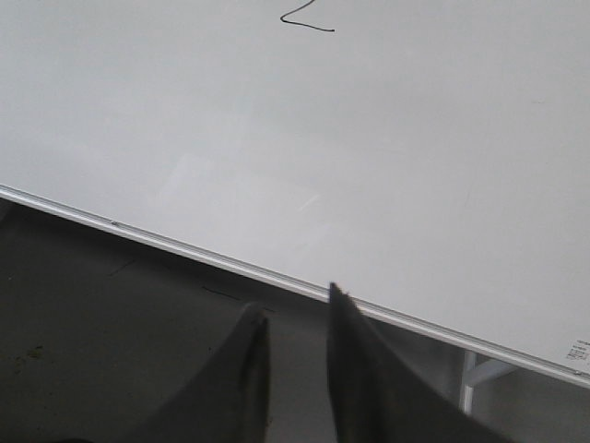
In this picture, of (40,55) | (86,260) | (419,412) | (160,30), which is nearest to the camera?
(419,412)

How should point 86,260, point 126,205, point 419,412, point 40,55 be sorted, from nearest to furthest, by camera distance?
point 419,412
point 40,55
point 126,205
point 86,260

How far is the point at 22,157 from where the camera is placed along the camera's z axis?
0.51 metres

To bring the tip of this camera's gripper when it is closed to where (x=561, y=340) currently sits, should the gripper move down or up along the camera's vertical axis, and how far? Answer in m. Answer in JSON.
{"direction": "down", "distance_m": 0.097}

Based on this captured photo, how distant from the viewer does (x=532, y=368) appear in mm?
470

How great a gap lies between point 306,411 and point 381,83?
0.93 meters

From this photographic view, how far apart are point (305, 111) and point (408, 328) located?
254 millimetres

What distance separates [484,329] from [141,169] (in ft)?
1.30

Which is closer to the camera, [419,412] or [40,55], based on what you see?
[419,412]

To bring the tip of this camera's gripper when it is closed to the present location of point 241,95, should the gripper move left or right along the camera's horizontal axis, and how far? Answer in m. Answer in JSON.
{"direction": "left", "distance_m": 0.049}

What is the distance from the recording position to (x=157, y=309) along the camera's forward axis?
3.952 feet

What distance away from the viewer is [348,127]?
0.41m

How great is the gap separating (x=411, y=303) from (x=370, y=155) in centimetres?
17.1

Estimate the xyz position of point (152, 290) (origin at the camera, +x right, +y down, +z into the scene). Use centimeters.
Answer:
(-37.7, 21.4, 123.0)

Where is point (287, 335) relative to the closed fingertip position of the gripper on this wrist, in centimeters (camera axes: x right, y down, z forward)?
(-1.6, 29.4, 107.3)

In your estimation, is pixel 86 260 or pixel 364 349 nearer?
pixel 364 349

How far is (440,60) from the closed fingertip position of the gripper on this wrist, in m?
0.31

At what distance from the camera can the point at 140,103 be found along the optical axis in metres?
0.45

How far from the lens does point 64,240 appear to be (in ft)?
4.21

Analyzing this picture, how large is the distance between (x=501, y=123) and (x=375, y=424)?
0.36m

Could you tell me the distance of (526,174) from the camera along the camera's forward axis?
1.274 feet

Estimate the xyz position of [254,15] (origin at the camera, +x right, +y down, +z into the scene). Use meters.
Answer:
(-0.031, -0.164, 0.383)

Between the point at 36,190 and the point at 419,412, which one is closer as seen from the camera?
the point at 419,412

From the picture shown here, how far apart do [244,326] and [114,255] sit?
1.27 metres

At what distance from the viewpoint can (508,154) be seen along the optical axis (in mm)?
384

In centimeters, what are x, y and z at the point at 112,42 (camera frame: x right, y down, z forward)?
(-16.5, -15.5, 42.2)

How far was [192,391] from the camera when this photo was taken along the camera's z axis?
2.93 inches
